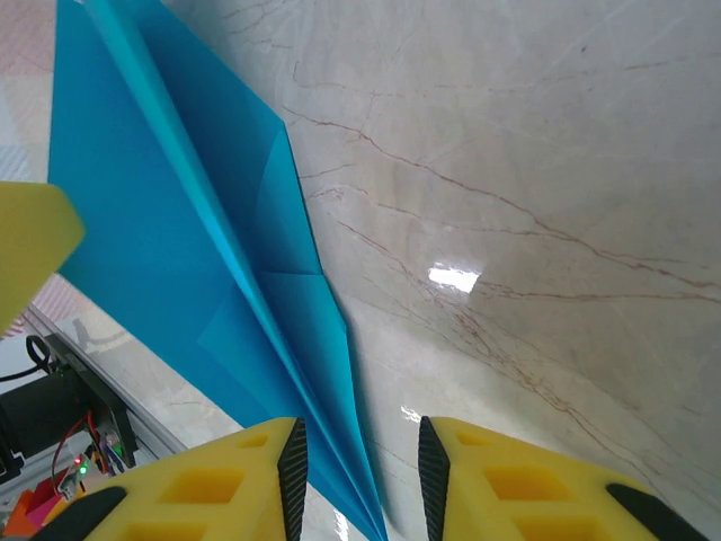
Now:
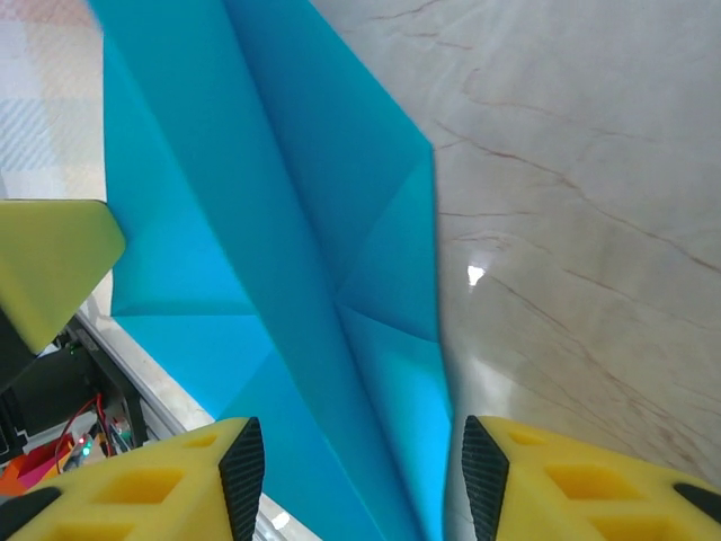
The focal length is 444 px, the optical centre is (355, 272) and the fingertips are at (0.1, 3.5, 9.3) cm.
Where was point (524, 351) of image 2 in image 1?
[369, 277]
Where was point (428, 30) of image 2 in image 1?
[265, 38]
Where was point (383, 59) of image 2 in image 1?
[242, 63]
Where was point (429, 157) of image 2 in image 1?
[285, 134]
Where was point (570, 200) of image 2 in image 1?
[369, 149]
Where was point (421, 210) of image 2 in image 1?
[289, 177]
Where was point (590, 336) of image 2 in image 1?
[403, 253]
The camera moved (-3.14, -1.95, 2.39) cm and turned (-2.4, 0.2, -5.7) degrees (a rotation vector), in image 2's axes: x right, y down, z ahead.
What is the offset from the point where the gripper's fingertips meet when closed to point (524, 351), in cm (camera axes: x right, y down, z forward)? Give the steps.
Same point in image 1: (369, 277)
Lens distortion: small
Without the rotation = (369, 277) rotated by (2.4, -0.2, 5.7) degrees = (368, 260)
Parallax in x = 368 - 524 = -156 px
Pixels from centre = 368 - 355 = 13 px
Depth = (focal length * move right - pixels from centre * move ahead) / parallax = (444 * (-3.14) - 13 * 2.39) / (-156) = (-1394.16 - 31.07) / (-156) = -1425.23 / (-156) = 9.1 cm
Right of the camera = (x - centre x) * depth / focal length = (524 - 355) * 9.1 / 444 = 3.5 cm
Down from the camera = (y - centre y) * depth / focal length = (351 - 272) * 9.1 / 444 = 1.6 cm
From the fingertips = (right, down, depth) - fingertips = (3.5, 1.6, 9.1) - (0.1, 3.5, 9.3) = (3.4, -1.9, -0.2) cm
Is that point where the fingertips would close? maybe
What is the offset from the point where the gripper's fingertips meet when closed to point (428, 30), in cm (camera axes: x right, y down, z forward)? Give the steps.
Same point in image 1: (265, 38)
Lens distortion: small
Without the rotation = (265, 38) rotated by (2.4, -0.2, 5.7) degrees = (286, 5)
Parallax in x = 286 - 428 = -142 px
Pixels from centre = 286 - 355 = -69 px
Depth = (focal length * move right - pixels from centre * move ahead) / parallax = (444 * (-3.14) - (-69) * 2.39) / (-142) = (-1394.16 - (-164.91)) / (-142) = -1229.25 / (-142) = 8.7 cm
Right of the camera = (x - centre x) * depth / focal length = (428 - 355) * 8.7 / 444 = 1.4 cm
Down from the camera = (y - centre y) * depth / focal length = (30 - 272) * 8.7 / 444 = -4.7 cm
From the fingertips = (right, down, depth) - fingertips = (1.4, -4.7, 8.7) - (0.1, 3.5, 9.3) = (1.3, -8.2, -0.6) cm
Is that point where the fingertips would close? no
